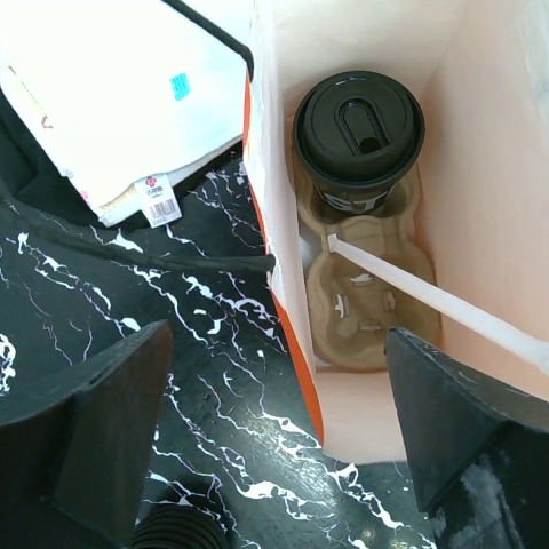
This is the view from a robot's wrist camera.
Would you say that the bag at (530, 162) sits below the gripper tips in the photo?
No.
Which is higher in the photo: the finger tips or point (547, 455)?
The finger tips.
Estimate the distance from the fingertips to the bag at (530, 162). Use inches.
5.8 inches.
